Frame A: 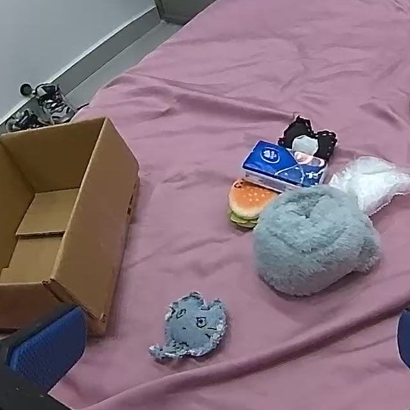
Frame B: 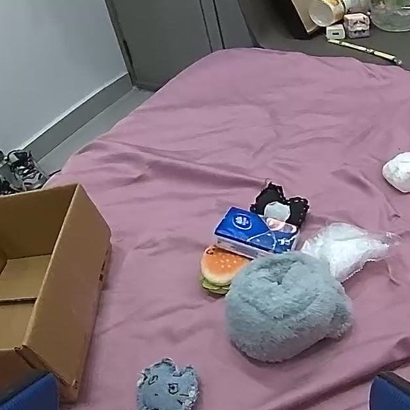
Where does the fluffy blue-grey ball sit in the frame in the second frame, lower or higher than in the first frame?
lower
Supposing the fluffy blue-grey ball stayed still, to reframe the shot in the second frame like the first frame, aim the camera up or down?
down
